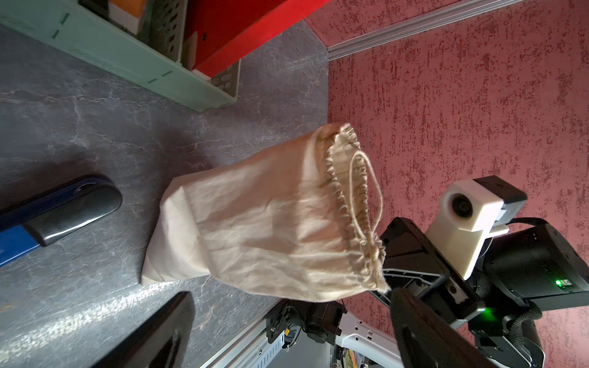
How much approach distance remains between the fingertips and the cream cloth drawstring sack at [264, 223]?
66 mm
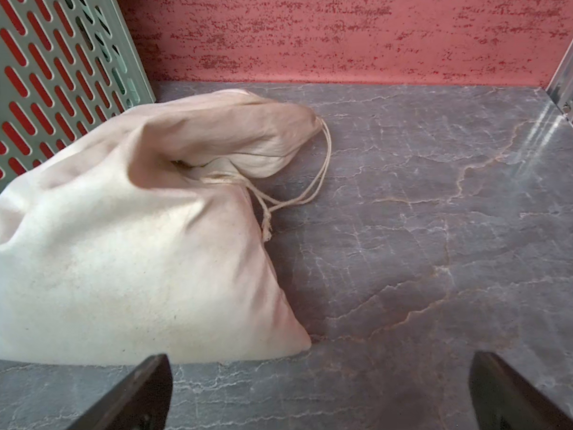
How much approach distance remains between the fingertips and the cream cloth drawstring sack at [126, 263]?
44 mm
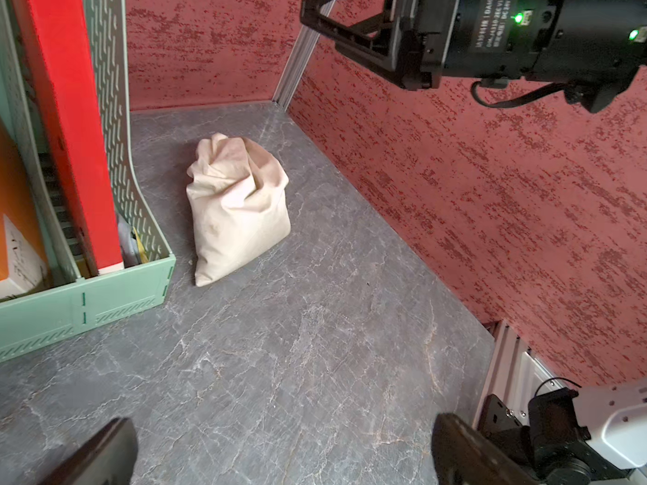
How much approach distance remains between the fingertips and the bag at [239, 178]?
336 mm
